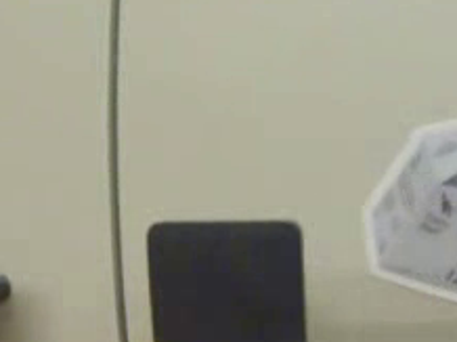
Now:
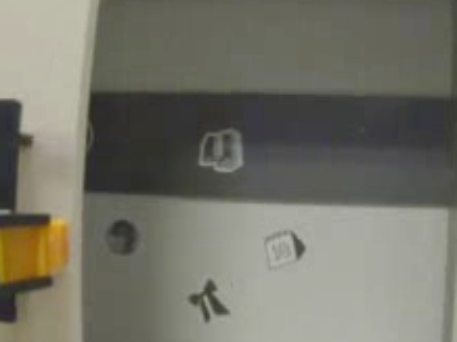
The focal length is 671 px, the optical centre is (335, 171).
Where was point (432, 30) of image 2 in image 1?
out of view
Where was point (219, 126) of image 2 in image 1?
hidden
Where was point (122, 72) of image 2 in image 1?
hidden
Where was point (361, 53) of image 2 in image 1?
out of view
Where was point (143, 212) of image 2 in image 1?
hidden
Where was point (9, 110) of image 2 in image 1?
out of view
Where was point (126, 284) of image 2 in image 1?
out of view
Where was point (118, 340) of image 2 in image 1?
out of view
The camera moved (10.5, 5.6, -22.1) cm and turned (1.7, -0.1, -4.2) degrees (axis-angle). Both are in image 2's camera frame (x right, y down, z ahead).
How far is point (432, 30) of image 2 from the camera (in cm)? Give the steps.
Match in image 1: out of view, so can't triangulate
Depth by eye ≈ 64.1 cm
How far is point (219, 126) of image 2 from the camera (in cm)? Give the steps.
Match in image 1: hidden, so can't triangulate
Depth by eye ≈ 66.0 cm
